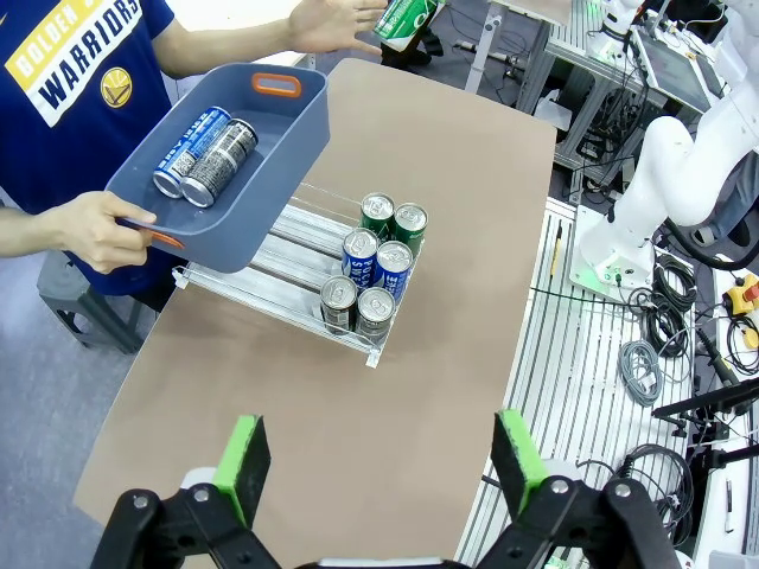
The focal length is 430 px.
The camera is 26.1 in above the table.
